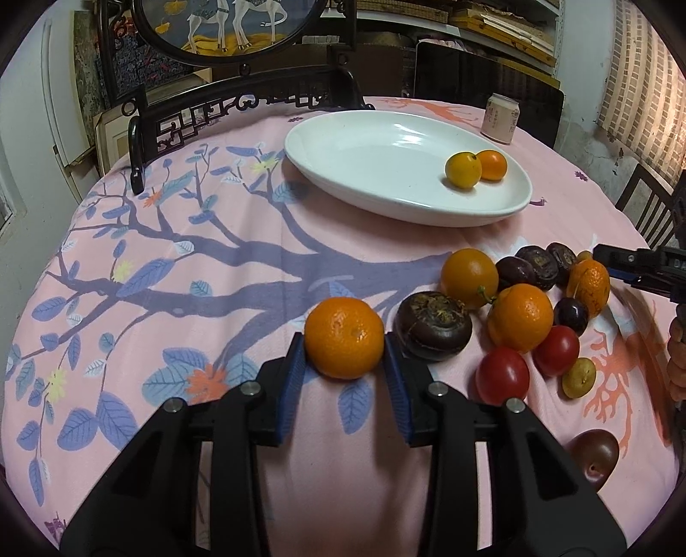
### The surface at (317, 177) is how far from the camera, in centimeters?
17.6 cm

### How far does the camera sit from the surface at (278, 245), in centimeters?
17.8 cm

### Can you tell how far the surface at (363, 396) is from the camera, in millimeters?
116 mm

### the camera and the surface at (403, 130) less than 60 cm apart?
yes

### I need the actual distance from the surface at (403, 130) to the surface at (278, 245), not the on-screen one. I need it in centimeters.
25.9 cm

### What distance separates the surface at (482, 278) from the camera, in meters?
0.131 m

